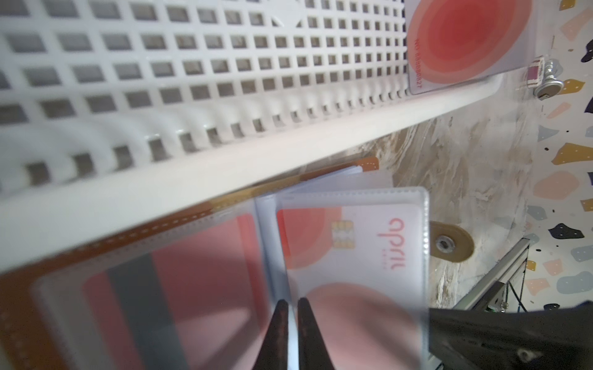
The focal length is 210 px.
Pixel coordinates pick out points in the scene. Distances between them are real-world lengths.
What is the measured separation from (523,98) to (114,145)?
0.48m

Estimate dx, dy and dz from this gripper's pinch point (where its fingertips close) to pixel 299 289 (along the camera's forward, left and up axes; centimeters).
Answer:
(0.2, -0.3, 1.0)

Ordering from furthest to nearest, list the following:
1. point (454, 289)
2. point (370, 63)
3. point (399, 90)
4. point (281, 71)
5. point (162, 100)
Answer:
point (454, 289), point (399, 90), point (370, 63), point (281, 71), point (162, 100)

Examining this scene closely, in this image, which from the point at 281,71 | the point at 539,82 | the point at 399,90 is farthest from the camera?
the point at 539,82

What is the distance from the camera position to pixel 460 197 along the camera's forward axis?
22.4 centimetres

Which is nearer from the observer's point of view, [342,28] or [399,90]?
[342,28]

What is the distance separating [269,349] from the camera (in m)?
0.07

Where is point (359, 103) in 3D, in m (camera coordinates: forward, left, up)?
(0.123, -0.039, 0.050)

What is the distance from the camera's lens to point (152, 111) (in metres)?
0.07

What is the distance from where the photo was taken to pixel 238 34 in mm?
79

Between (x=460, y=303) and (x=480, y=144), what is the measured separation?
0.614 ft

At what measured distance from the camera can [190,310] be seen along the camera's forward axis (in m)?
0.08

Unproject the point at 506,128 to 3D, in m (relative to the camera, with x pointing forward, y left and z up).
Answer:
(0.284, -0.290, 0.084)

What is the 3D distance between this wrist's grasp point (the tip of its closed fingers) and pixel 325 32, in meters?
0.12

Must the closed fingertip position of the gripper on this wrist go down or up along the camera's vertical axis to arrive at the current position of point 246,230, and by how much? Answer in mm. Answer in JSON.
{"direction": "up", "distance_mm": 37}

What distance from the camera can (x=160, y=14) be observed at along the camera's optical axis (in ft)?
0.22

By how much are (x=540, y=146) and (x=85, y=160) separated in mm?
707

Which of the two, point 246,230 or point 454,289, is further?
point 454,289

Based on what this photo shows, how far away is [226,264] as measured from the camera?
0.08 m

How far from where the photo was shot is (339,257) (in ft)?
0.28

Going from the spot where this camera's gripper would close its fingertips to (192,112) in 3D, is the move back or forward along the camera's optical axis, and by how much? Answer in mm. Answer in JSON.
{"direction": "back", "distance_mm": 19}

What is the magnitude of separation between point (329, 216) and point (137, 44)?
0.08 metres

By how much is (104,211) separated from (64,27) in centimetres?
5.7

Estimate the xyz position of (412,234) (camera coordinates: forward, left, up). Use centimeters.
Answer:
(7.3, -4.1, -1.3)

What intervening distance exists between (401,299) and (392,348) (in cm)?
2.2

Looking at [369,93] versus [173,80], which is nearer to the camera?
[173,80]

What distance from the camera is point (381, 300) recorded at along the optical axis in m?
0.08
